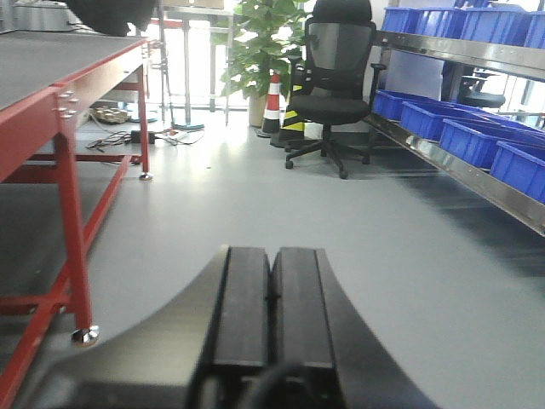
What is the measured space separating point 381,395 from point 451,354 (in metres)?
1.49

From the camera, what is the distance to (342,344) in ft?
0.27

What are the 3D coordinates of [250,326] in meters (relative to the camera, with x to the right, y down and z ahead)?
(-0.003, 0.030, 0.088)

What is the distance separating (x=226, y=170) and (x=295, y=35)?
1.59 m

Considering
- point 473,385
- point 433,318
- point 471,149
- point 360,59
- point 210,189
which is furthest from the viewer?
point 360,59

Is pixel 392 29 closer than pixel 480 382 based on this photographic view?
No

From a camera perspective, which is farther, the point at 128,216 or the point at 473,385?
the point at 128,216

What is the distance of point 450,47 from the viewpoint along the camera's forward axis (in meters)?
2.13

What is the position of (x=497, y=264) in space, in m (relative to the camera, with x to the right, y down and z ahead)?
(1.025, 0.354, 1.860)

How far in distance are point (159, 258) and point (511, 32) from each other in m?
1.76

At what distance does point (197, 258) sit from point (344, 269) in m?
0.62

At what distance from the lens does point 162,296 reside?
5.001 ft

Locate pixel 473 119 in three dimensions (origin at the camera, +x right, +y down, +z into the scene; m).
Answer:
(1.221, -0.376, 2.481)

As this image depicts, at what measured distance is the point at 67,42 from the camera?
1.94m

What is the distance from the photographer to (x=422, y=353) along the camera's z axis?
1340mm

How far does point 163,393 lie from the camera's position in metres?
0.06

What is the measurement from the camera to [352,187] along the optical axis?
2.61m

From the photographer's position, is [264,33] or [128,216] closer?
[128,216]

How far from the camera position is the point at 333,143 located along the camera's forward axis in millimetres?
3045

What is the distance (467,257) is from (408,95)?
5.230 feet

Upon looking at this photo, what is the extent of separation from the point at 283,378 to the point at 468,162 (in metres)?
2.17

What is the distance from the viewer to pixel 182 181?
2.55 meters

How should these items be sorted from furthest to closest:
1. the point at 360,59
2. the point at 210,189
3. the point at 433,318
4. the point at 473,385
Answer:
the point at 360,59 > the point at 210,189 > the point at 433,318 > the point at 473,385
